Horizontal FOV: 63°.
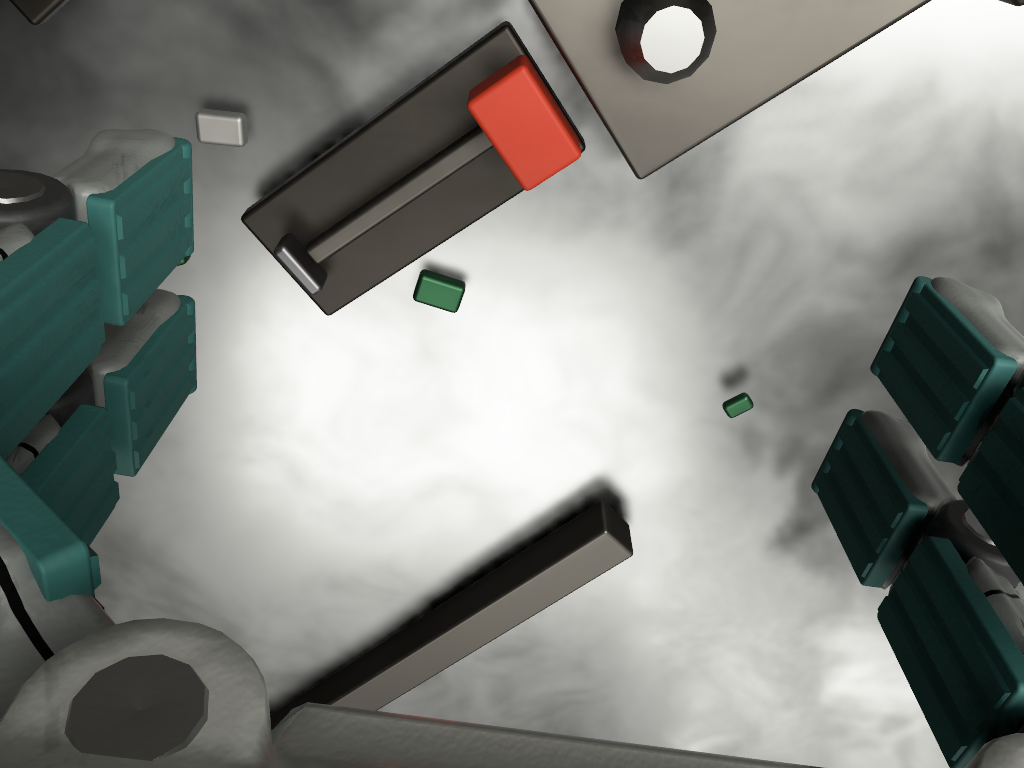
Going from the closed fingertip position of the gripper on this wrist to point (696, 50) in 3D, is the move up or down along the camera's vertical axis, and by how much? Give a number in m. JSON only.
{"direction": "up", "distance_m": 0.086}

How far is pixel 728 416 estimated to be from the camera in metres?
0.355

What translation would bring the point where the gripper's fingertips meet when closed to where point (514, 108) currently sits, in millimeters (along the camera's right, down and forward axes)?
(-4, -74, 104)

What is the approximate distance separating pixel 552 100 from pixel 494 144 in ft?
0.077

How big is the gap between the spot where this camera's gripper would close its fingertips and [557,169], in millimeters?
129

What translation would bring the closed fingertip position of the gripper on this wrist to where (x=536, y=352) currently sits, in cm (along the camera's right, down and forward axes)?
(0.6, -0.4, 20.4)

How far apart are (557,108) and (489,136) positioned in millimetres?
24

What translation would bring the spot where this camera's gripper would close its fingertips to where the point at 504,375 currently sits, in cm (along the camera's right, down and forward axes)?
(-0.8, 0.6, 21.1)

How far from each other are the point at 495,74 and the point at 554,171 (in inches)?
1.37

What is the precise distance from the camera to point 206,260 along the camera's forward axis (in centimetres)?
33.1

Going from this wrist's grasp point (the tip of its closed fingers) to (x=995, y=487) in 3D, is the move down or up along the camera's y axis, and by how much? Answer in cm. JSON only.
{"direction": "down", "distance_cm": 2.4}

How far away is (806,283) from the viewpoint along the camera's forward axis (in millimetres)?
334

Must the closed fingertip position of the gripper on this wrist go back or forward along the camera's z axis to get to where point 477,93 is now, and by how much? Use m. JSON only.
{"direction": "forward", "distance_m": 0.105}

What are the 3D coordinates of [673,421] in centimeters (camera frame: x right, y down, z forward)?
(7.2, 1.7, 37.2)

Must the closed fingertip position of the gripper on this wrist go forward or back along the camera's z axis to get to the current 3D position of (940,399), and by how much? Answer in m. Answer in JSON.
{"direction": "back", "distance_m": 0.020}

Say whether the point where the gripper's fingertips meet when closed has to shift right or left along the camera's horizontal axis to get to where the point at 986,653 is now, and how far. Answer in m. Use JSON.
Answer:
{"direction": "right", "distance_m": 0.059}

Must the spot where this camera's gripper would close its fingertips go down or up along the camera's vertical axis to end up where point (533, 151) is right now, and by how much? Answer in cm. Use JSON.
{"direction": "up", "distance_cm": 6.3}

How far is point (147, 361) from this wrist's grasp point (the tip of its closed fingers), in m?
0.065

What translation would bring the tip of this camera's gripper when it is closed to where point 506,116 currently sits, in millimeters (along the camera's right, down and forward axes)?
(-7, -72, 105)

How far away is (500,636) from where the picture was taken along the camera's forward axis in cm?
45.1
